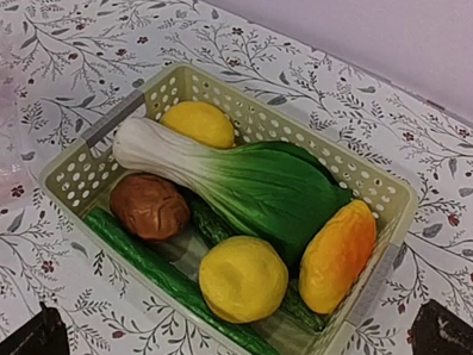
Would the dark green cucumber located at (149, 263) mostly fit inside a crop of the image's right half?
Answer: No.
If a loop walks image rows from top to bottom, which of the leafy green vegetable located at (256, 186) or the dark green cucumber located at (149, 263) does it hit last?
Answer: The dark green cucumber.
Is it untrue that the dark green cucumber located at (149, 263) is not right of the leafy green vegetable located at (256, 186)?
Answer: No.
